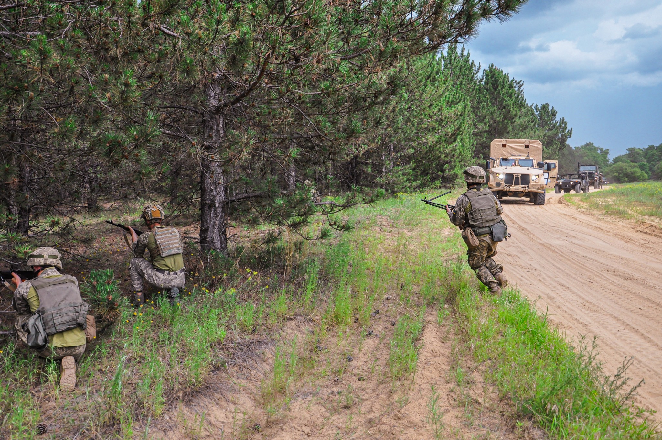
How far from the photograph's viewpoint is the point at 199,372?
11.6 ft

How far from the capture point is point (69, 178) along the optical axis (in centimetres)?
491

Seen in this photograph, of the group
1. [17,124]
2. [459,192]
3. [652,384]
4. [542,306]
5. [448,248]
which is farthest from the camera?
[459,192]

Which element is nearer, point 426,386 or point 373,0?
point 426,386

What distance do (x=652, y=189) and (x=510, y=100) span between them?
13.6 meters

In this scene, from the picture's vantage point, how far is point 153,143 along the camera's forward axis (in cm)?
370

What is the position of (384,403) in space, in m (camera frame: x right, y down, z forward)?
(0.46, 1.60, 3.36)

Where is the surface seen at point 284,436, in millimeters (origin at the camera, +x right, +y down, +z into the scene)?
(-369, 1735, 3088)

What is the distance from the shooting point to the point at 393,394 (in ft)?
11.3

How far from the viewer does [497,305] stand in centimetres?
480

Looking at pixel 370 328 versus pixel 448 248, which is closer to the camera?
pixel 370 328

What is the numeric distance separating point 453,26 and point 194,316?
180 inches

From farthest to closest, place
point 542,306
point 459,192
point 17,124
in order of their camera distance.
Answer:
1. point 459,192
2. point 542,306
3. point 17,124

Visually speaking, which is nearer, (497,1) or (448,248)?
(497,1)

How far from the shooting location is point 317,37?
12.9 ft

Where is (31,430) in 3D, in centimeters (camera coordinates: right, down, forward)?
(-211, 148, 272)

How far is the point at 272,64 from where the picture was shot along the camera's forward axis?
4.26 metres

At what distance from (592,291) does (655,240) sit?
4356 mm

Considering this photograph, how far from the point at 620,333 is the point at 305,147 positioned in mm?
4673

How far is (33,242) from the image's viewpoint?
4871 mm

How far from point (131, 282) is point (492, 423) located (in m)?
4.49

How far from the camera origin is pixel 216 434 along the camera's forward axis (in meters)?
3.09

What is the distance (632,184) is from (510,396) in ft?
105
